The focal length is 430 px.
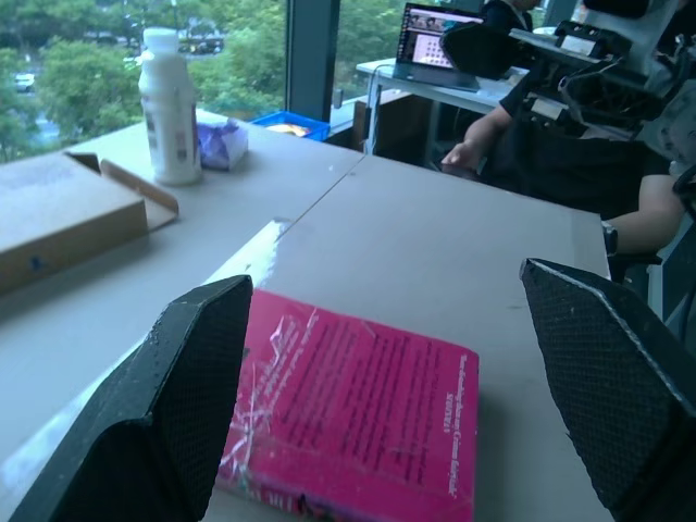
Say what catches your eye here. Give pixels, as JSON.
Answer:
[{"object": "person", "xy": [586, 152]}]

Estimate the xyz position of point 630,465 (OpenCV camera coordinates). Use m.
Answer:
(0.042, 0.030, 0.063)

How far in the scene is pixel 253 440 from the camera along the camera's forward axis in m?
0.253

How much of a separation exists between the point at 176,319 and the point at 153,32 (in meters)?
0.543

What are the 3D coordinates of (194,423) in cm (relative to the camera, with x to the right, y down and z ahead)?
(-2.4, 2.5, 6.7)

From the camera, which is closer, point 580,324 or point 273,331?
point 580,324

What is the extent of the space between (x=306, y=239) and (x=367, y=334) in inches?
7.41

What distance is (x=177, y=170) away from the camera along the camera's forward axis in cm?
56.5

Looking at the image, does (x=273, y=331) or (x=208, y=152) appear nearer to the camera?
(x=273, y=331)

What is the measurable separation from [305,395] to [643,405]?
24.5 cm

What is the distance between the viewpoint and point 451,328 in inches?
15.70

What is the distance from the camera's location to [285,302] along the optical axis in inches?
14.21

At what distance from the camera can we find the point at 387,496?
0.773 ft

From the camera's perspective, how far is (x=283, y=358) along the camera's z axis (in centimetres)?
31.0

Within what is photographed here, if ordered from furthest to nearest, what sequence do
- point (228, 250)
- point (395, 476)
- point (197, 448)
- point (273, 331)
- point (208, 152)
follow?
point (208, 152), point (228, 250), point (273, 331), point (395, 476), point (197, 448)

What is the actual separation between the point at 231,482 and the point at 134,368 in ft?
0.706

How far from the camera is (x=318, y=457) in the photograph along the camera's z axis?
25.0 centimetres

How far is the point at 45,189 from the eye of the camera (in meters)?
0.448
